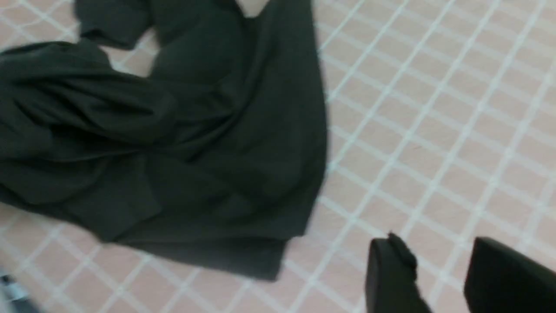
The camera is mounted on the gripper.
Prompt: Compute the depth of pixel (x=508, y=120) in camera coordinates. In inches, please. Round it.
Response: Roughly 17 in.

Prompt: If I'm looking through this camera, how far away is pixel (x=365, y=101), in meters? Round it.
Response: Roughly 0.45 m.

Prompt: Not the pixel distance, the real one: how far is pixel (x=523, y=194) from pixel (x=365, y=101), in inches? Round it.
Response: Roughly 7 in.

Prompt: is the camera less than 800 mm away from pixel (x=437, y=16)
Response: Yep.

